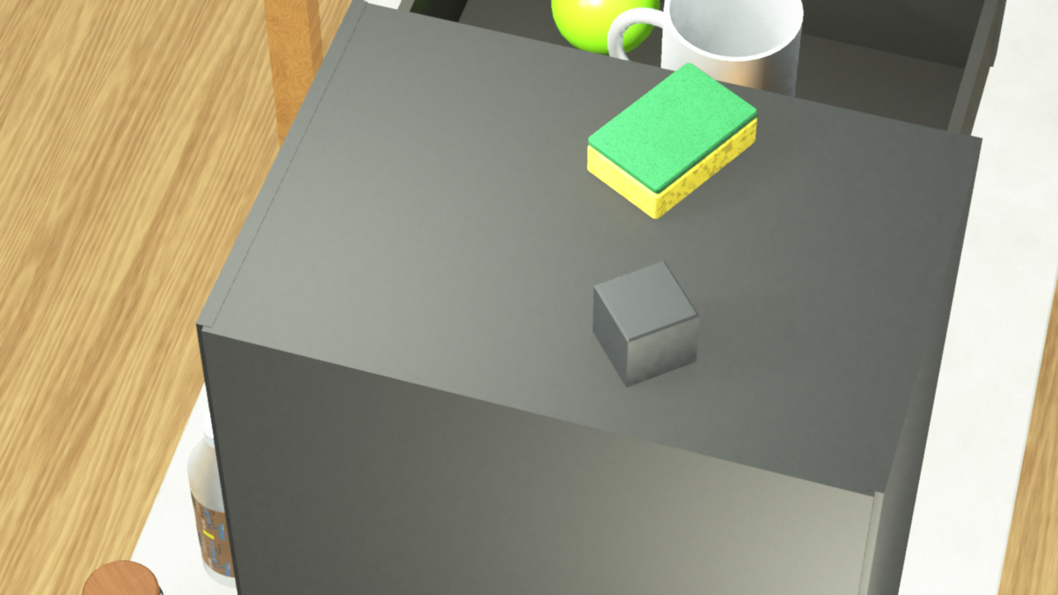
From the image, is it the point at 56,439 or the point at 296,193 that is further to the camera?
the point at 56,439

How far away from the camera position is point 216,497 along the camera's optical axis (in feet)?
6.752

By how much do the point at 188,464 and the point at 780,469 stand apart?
67.3 centimetres

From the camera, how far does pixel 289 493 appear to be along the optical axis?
5.541ft

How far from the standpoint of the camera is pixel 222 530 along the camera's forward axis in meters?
2.091

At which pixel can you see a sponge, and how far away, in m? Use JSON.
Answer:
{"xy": [672, 140], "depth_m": 1.635}

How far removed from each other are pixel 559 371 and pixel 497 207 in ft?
0.410

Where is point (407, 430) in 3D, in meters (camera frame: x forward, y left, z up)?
(1.599, 0.069, -0.076)

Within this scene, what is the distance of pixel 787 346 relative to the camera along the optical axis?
5.173ft

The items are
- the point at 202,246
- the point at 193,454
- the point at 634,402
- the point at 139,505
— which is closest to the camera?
the point at 634,402

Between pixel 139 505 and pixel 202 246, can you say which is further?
pixel 202 246

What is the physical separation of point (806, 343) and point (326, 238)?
11.13 inches

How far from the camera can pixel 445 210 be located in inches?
64.55

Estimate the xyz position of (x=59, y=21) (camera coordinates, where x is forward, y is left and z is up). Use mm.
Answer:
(3831, 638, 375)

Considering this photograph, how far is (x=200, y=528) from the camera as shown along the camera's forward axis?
2.110 metres

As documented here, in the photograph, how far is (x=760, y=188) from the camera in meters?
1.649

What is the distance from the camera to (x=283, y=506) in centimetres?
170.2

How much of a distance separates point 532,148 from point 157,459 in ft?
5.865
